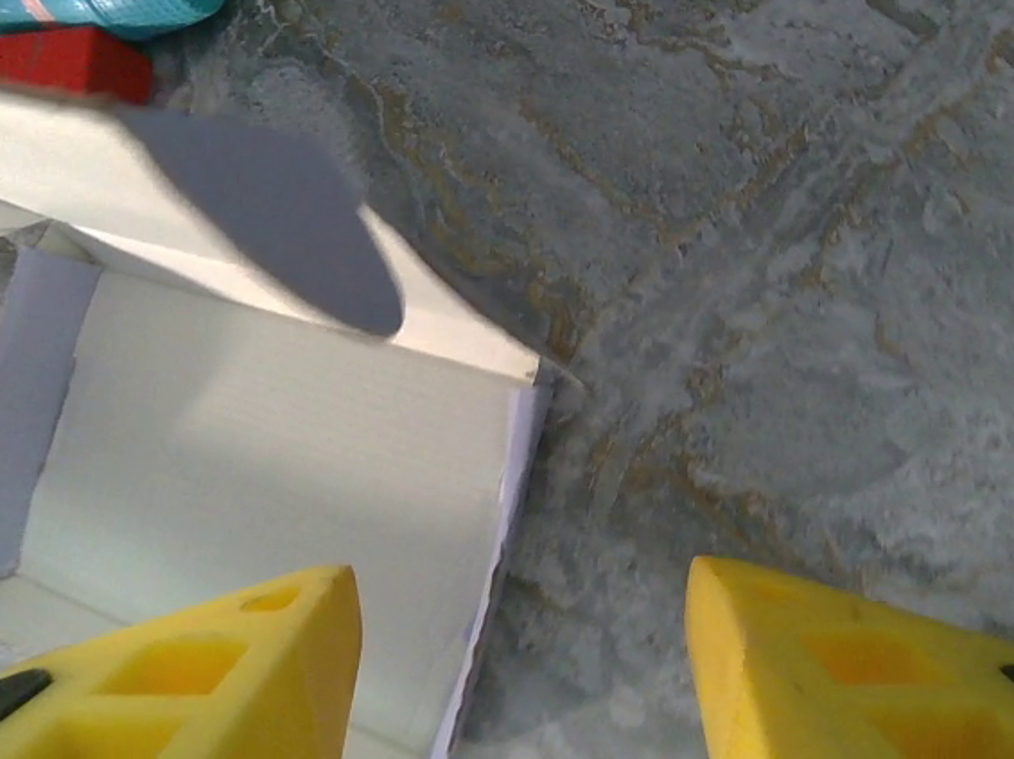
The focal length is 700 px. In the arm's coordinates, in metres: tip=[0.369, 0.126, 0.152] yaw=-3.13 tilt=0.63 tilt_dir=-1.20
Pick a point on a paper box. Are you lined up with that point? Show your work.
Paper box: pixel (200, 426)
Spot straight below the gripper: (628, 496)
Error right in the image ~ -0.162 m
Error up in the image ~ 0.025 m
Image right, in the arm's axes = (cos(yaw), sin(yaw)) = (cos(-3.13), sin(-3.13)) = (-1.000, -0.012)
Image up, in the arm's axes = (-sin(yaw), cos(yaw)) = (0.012, -1.000)
Move = error right * image right + error up * image up = -0.162 * (-1.000, -0.012) + 0.025 * (0.012, -1.000) = (0.162, -0.023) m
New position = tip + move = (0.369, 0.126) + (0.162, -0.023) = (0.531, 0.103) m
Distance to move = sqrt(0.162**2 + (-0.023)**2) = 0.164 m
Lined up (within 0.02 m)? 0.164 >= 0.02, so no
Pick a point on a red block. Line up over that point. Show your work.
Red block: pixel (79, 60)
Spot straight below the gripper: (628, 496)
Error right in the image ~ -0.193 m
Error up in the image ~ 0.161 m
Image right, in the arm's axes = (cos(yaw), sin(yaw)) = (cos(-3.13), sin(-3.13)) = (-1.000, -0.012)
Image up, in the arm's axes = (-sin(yaw), cos(yaw)) = (0.012, -1.000)
Move = error right * image right + error up * image up = -0.193 * (-1.000, -0.012) + 0.161 * (0.012, -1.000) = (0.195, -0.159) m
New position = tip + move = (0.369, 0.126) + (0.195, -0.159) = (0.564, -0.033) m
Distance to move = sqrt(0.195**2 + (-0.159)**2) = 0.252 m
Lined up before the move (within 0.02 m)? 0.252 >= 0.02, so no
